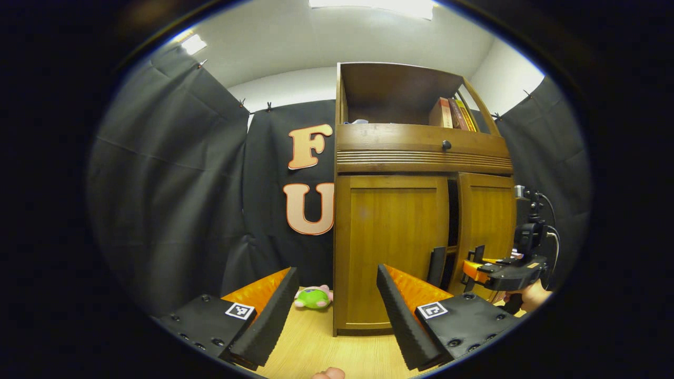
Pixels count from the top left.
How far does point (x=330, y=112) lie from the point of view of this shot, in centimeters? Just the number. 98.3
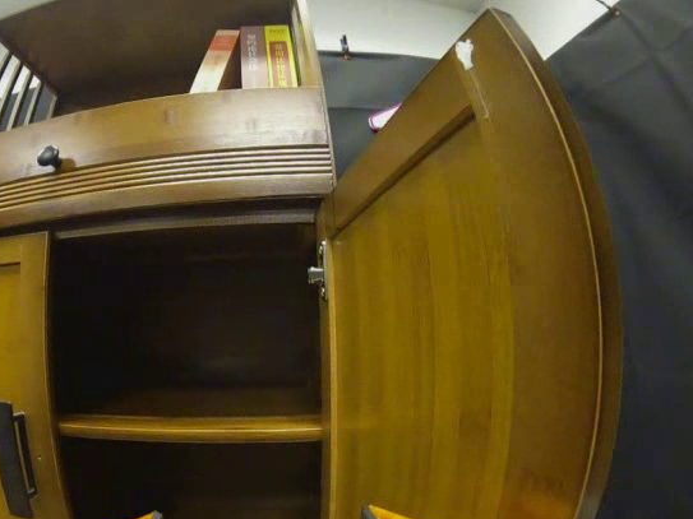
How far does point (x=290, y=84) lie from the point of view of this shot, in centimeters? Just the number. 60.6
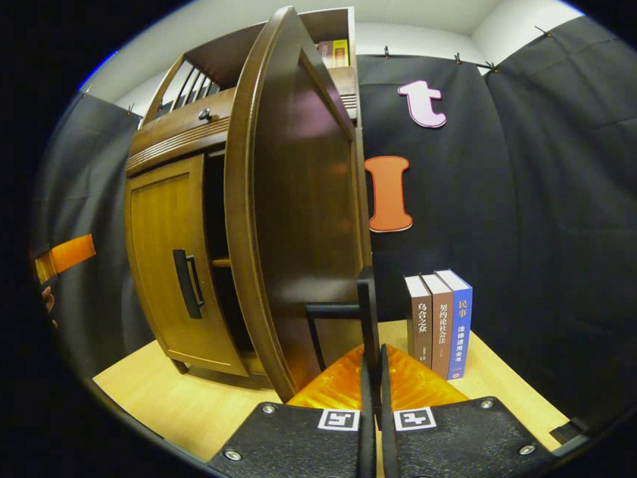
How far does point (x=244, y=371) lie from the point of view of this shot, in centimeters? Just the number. 45.5
